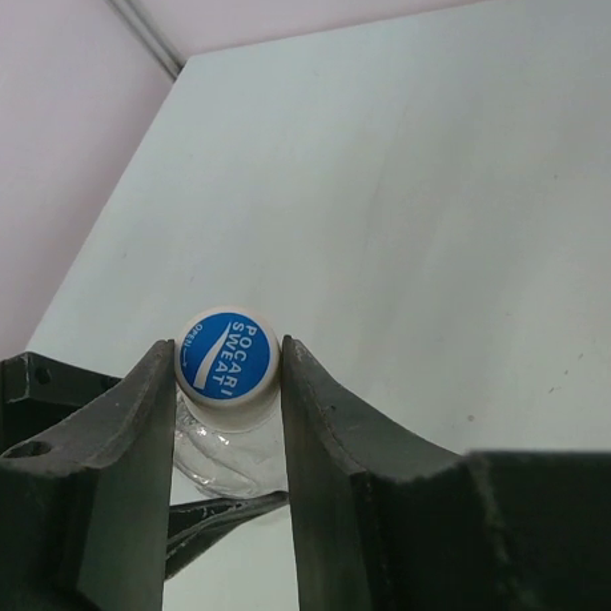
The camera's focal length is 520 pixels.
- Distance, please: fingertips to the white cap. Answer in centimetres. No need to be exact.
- 1cm
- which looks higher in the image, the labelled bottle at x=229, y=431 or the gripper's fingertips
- the gripper's fingertips
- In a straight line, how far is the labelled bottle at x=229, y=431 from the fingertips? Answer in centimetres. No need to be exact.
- 2cm
